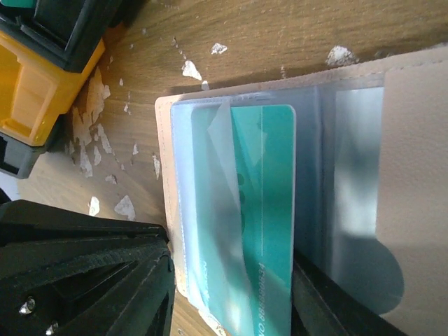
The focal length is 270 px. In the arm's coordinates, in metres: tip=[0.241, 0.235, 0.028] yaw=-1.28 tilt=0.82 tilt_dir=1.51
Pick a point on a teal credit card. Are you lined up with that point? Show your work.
Teal credit card: at (241, 279)
Spot straight below the gripper: (235, 258)
Offset right in the image ~ 0.003 m
Offset up in the image ~ -0.007 m
Image right, in the arm's axes = (cos(yaw), sin(yaw)) = (cos(-1.28), sin(-1.28)) = (0.287, -0.958)
Image up, in the arm's axes = (-sin(yaw), cos(yaw)) = (0.958, 0.287)
Move = offset right * image right + offset up * image up = 0.003 * (0.287, -0.958) + (-0.007) * (0.958, 0.287) = (-0.006, -0.005) m
New position = tip + move = (0.241, 0.235) + (-0.006, -0.005) = (0.235, 0.230) m
Distance to move = sqrt((-0.006)**2 + (-0.005)**2) = 0.008 m
Lined up (within 0.02 m)? 0.008 < 0.02, so yes
